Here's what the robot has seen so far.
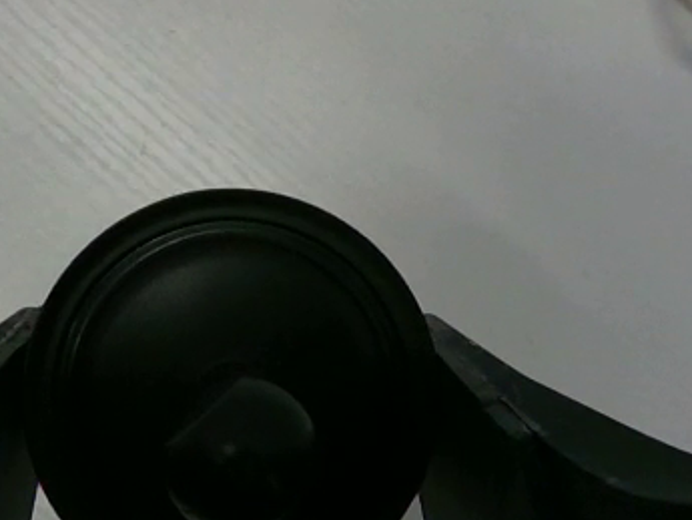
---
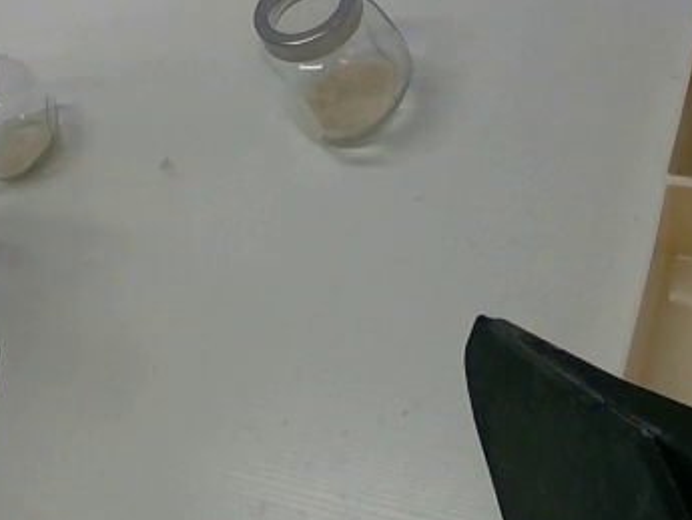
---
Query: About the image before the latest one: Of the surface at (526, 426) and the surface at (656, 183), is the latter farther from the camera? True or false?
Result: true
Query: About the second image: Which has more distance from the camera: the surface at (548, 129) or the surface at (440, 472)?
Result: the surface at (548, 129)
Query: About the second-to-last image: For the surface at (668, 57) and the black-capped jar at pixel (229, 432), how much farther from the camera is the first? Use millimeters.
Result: 159 mm farther.
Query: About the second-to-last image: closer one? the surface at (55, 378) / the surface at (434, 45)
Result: That's the surface at (55, 378).
